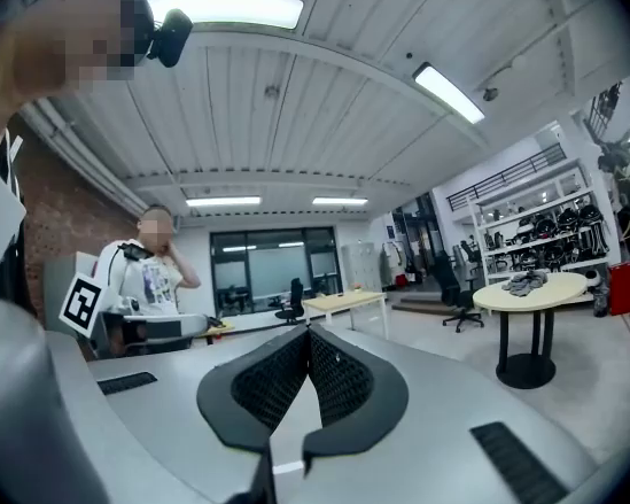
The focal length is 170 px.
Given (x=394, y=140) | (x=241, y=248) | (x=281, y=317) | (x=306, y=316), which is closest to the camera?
(x=394, y=140)

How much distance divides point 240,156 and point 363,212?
424.6 cm

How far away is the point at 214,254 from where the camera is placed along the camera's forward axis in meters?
4.015

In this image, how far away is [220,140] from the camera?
1703 mm

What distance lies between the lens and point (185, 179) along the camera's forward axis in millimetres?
2066

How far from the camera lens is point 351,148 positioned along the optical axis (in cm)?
229.3

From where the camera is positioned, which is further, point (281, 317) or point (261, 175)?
point (281, 317)

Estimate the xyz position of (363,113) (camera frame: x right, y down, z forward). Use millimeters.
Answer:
(585, -1610, 1634)

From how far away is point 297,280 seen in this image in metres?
3.858

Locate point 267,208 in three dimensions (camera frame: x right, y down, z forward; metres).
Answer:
(-1.158, -1.075, 4.059)

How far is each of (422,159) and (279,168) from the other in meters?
2.594

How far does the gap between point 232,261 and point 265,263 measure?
34.60 inches

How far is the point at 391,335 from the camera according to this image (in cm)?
256.2

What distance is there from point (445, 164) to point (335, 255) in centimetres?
367.6

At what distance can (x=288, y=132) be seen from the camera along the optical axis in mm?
1825

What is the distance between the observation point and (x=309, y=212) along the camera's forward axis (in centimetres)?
480.2

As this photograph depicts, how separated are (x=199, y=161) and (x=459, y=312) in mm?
4826

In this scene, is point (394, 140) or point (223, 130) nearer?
point (223, 130)

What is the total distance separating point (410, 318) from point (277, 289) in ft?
10.537

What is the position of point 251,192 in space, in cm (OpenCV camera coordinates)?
(-125.1, -118.5, 316.5)

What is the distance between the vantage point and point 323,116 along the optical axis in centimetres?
164.9

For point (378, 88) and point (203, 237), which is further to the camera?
point (203, 237)

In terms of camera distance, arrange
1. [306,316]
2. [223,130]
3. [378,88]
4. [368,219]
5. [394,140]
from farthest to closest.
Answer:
[368,219], [306,316], [394,140], [223,130], [378,88]
